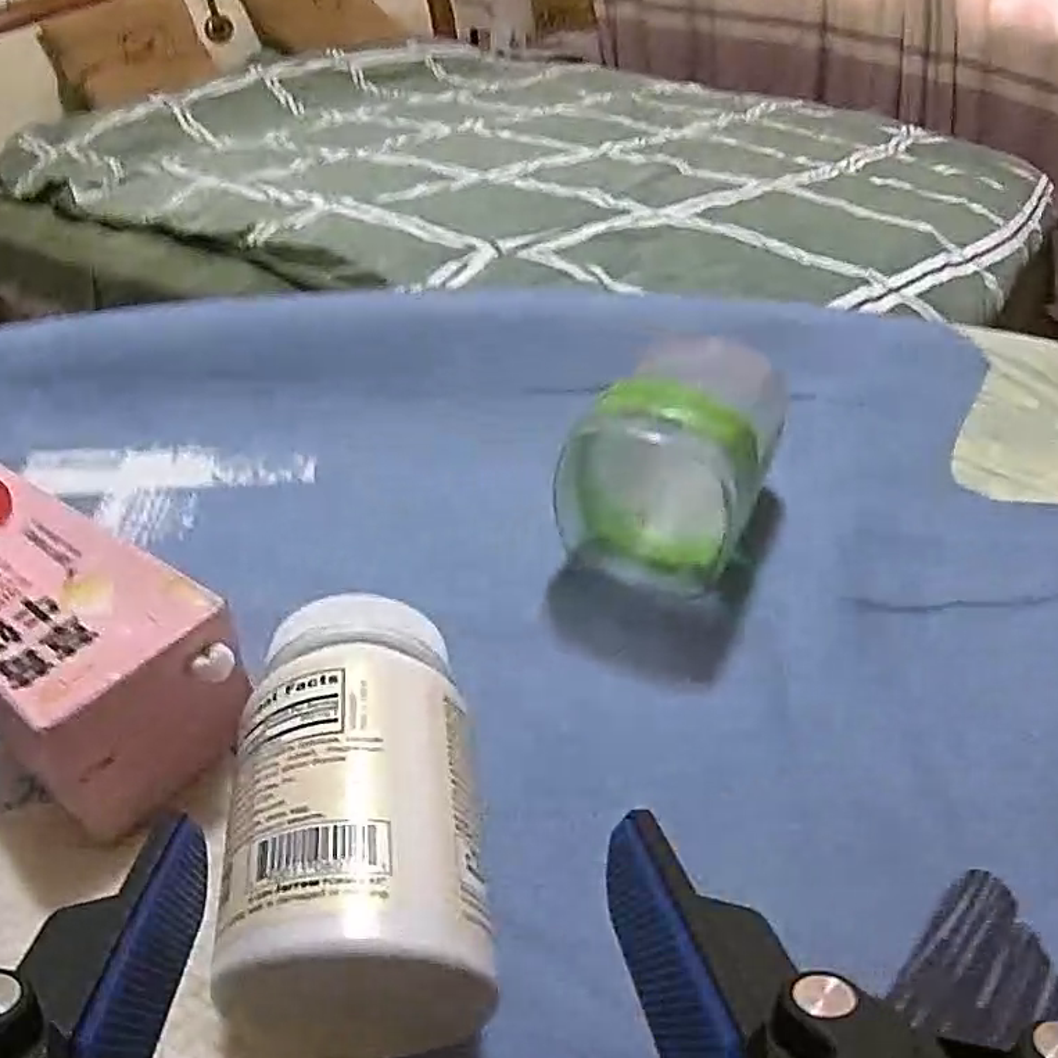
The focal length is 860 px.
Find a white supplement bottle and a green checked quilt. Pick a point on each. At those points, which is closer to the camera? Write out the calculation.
White supplement bottle: pixel (358, 836), depth ≈ 12.4 cm
Green checked quilt: pixel (524, 157), depth ≈ 127.1 cm
Compare the depths: 12.4 < 127.1
Answer: white supplement bottle
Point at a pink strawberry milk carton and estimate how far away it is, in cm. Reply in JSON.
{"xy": [60, 635], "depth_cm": 17.0}
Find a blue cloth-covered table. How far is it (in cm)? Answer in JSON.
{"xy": [899, 684], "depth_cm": 18.9}
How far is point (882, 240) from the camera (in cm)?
91.1
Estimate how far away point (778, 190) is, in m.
1.088
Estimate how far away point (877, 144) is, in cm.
137.4
